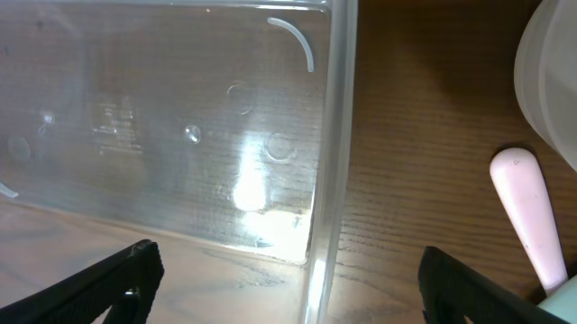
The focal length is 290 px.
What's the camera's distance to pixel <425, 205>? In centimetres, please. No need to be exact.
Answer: about 17 centimetres
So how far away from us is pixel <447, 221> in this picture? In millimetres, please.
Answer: about 173 millimetres
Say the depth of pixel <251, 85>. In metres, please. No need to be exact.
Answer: about 0.18 metres
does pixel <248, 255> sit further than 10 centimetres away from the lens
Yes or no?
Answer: yes
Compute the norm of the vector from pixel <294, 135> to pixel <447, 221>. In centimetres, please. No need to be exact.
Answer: about 11 centimetres
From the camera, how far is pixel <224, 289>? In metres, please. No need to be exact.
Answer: about 0.22 metres
